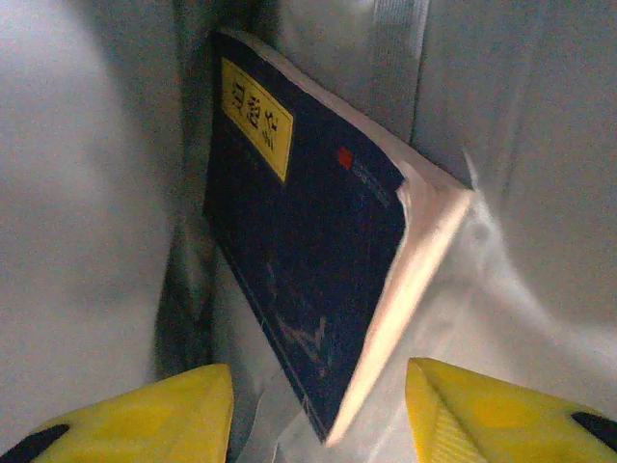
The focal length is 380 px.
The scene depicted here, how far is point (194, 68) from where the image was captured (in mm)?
183

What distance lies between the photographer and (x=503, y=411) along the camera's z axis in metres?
0.071

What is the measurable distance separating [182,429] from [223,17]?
170mm

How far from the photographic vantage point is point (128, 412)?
0.233 feet

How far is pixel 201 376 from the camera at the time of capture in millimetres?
82

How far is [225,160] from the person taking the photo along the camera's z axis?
19.1 cm

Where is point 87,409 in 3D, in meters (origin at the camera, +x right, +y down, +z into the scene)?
(-0.042, 0.033, 0.070)

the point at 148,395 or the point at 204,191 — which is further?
the point at 204,191

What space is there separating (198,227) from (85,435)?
0.177 meters

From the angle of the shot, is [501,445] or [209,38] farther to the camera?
[209,38]

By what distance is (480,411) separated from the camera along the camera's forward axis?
71 mm

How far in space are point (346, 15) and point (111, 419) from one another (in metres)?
0.129

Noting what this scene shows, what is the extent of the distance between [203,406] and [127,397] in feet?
0.049

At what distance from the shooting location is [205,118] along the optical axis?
0.651 ft

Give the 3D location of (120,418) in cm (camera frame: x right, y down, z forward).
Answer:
(-3.6, 3.5, 7.0)

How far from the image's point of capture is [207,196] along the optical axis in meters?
0.218
